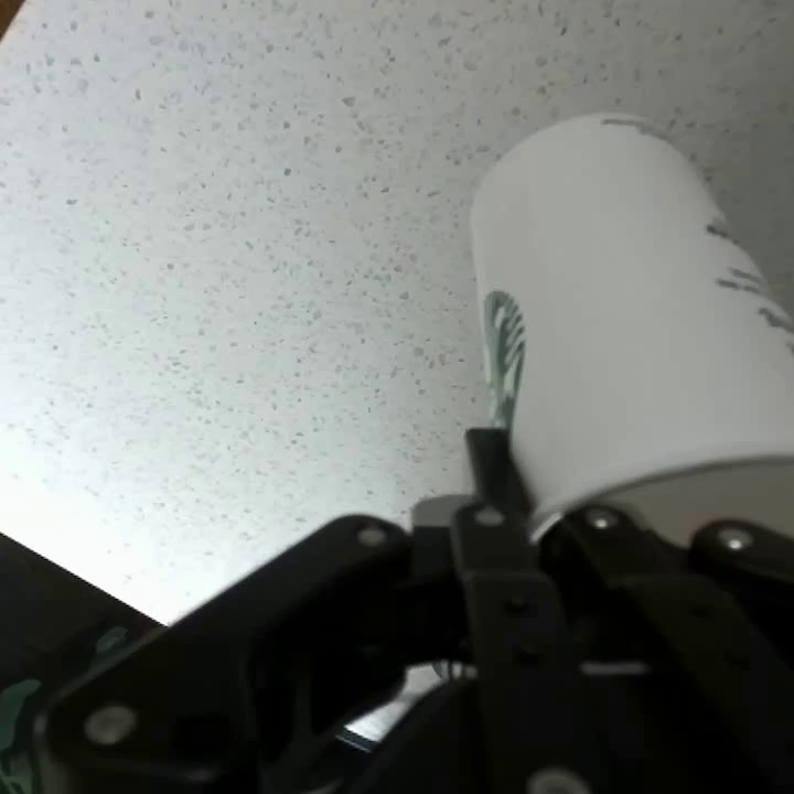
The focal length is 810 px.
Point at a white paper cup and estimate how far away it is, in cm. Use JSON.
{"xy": [669, 406], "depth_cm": 13.0}
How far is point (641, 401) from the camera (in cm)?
13.2
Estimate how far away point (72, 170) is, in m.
0.36
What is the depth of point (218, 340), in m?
0.41
